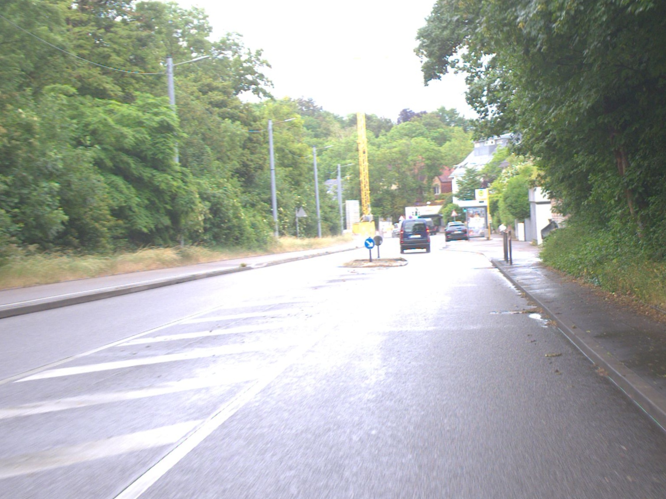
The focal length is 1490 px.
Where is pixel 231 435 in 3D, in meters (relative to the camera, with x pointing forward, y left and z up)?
(10.86, 0.74, -1.35)

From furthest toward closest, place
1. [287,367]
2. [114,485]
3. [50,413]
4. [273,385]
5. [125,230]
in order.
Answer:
[125,230]
[287,367]
[273,385]
[50,413]
[114,485]

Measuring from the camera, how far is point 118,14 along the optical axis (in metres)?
76.3

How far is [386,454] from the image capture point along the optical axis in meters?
9.88

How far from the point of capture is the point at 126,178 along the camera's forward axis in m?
54.9

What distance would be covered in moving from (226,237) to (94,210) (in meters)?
26.6

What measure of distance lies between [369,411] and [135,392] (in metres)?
2.60

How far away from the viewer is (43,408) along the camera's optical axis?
1247 cm

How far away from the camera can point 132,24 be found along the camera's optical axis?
72099 millimetres

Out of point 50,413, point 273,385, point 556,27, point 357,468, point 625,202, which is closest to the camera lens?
point 357,468

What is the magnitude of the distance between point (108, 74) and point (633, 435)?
61172 millimetres

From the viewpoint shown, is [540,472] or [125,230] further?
[125,230]

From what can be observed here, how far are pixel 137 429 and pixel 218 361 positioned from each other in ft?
18.0

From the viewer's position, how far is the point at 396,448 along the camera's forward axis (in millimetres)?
10134

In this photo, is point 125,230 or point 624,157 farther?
point 125,230

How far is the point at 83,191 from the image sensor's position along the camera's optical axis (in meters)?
46.5

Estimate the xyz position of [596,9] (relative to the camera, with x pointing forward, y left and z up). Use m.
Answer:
(17.93, -3.19, 2.88)

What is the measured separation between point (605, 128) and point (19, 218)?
16002 mm

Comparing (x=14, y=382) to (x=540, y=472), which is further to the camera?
(x=14, y=382)

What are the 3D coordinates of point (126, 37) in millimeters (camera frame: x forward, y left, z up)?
(72222, 10008, 10252)

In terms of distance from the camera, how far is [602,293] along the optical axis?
2733 centimetres

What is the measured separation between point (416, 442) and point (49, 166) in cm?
3595

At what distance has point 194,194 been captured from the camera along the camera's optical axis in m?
59.4
